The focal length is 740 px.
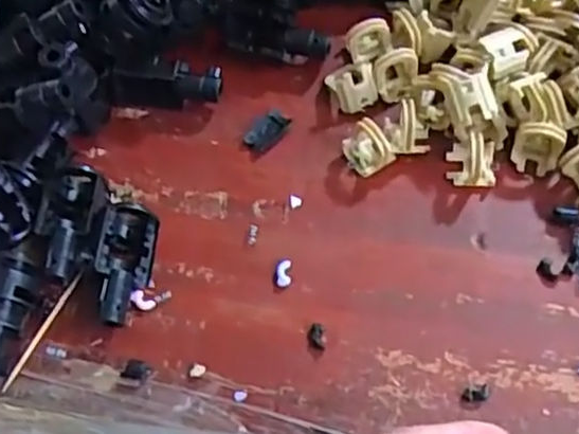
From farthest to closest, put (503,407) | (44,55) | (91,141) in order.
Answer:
(91,141)
(44,55)
(503,407)

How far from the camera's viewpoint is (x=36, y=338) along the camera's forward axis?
1.051 feet

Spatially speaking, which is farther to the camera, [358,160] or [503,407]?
[358,160]

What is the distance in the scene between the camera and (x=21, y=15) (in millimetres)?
345

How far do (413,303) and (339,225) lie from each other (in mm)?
49

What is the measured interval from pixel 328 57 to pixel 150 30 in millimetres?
92

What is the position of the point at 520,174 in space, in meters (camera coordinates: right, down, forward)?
(0.107, -0.020, 0.342)

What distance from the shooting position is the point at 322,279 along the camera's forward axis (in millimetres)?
325

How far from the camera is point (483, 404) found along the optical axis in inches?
11.64

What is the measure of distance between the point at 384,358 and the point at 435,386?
0.02 metres

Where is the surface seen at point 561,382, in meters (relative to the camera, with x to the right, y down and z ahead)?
(0.110, 0.067, 0.298)

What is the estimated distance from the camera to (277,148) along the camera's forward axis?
1.178 feet

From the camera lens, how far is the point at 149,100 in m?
0.38

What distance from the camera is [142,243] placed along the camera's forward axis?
1.075 ft

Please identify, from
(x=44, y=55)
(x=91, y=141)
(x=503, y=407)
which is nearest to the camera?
(x=503, y=407)

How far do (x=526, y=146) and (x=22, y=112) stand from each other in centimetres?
23.2

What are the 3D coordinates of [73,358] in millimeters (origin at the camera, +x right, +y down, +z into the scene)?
(-92, 61, 318)

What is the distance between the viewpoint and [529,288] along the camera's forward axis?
317 mm

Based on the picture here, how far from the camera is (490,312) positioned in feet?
1.03

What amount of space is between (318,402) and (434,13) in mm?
207

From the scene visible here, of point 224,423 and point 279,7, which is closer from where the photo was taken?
point 224,423

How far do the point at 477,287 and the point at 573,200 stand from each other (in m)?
0.06

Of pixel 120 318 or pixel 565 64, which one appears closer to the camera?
pixel 120 318
